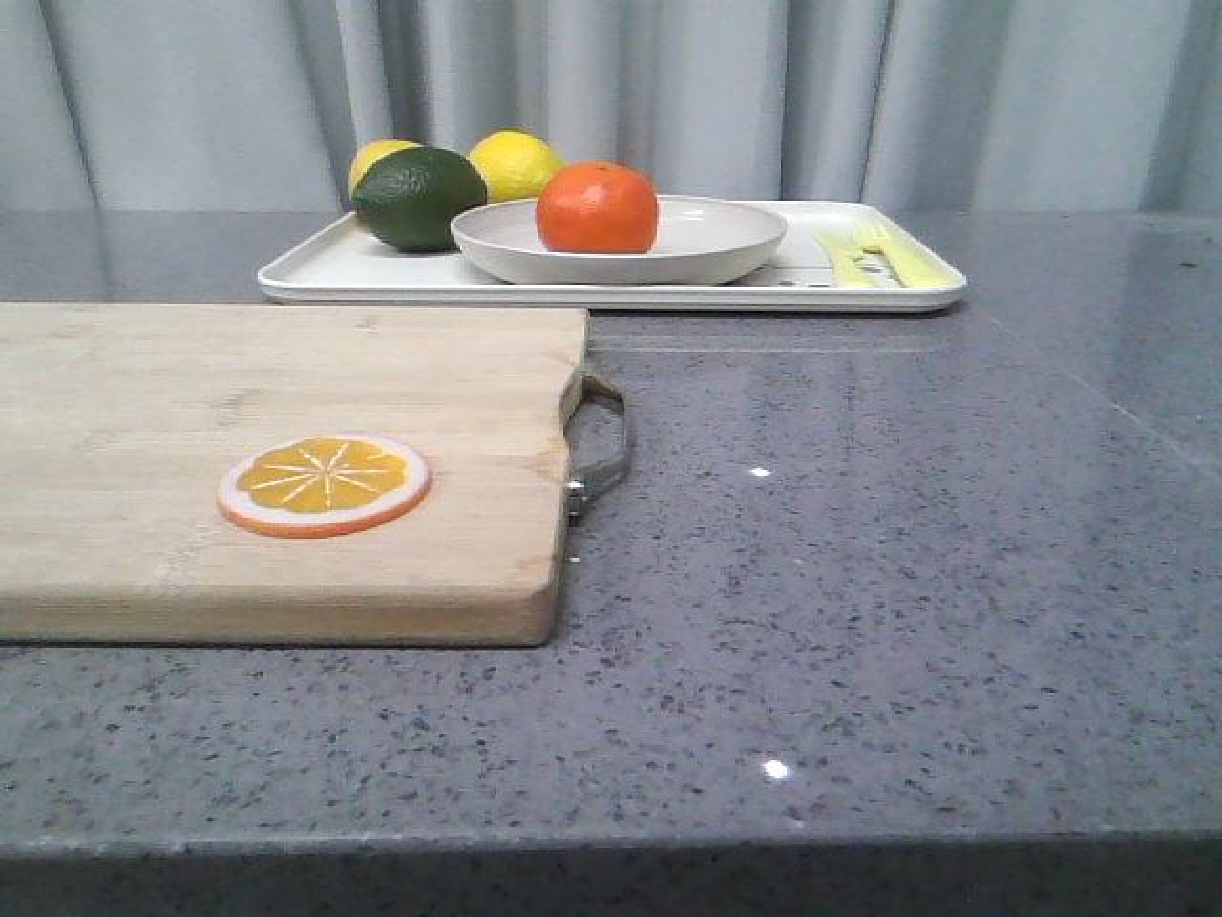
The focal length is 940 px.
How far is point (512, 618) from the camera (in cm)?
22.2
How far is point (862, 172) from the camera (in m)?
0.752
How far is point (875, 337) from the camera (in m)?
0.476
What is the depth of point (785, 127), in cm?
78.2
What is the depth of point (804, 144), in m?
0.767
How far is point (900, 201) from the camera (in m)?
0.764
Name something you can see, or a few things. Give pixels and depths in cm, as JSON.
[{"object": "grey curtain", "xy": [107, 106], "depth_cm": 74.4}]
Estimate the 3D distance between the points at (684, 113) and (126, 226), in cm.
46.2
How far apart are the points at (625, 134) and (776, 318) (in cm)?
40.3
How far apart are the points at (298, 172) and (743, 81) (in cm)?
35.5
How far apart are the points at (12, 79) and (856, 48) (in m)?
0.634
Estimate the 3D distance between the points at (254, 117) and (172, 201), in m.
0.107
